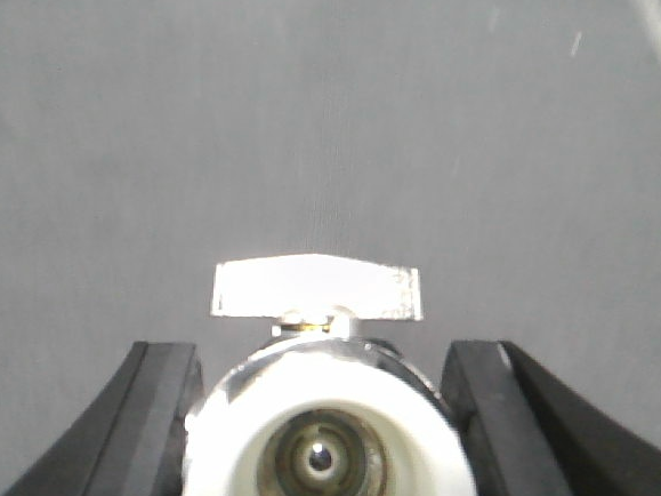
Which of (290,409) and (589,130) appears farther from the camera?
(589,130)

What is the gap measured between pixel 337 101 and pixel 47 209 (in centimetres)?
29.5

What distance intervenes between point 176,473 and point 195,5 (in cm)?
68.8

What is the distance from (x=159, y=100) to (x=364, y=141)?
0.706 ft

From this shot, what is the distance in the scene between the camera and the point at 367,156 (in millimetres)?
539

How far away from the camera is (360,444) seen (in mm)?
102

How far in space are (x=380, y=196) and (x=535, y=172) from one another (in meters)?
0.15

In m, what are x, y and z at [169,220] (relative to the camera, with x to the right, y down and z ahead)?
(-0.137, -0.024, 0.481)

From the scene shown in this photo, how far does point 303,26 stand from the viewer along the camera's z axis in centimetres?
66.3

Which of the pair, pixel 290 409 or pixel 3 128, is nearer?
pixel 290 409

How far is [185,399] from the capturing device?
0.10 meters

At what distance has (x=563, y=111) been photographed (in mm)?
592

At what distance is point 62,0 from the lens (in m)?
0.67

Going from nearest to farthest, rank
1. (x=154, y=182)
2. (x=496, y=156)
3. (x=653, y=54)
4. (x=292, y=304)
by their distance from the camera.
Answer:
(x=292, y=304) < (x=154, y=182) < (x=496, y=156) < (x=653, y=54)

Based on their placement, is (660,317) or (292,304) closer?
(292,304)

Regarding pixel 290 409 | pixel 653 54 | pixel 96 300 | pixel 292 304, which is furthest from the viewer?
pixel 653 54

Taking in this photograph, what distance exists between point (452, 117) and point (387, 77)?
8.9cm

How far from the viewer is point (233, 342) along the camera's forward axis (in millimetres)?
413

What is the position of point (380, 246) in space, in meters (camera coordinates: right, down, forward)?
(0.042, -0.001, 0.473)

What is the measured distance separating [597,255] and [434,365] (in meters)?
0.18

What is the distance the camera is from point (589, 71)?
0.64 m

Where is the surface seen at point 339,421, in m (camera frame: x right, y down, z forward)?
(0.002, 0.031, 0.103)

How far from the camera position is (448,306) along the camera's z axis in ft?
1.44
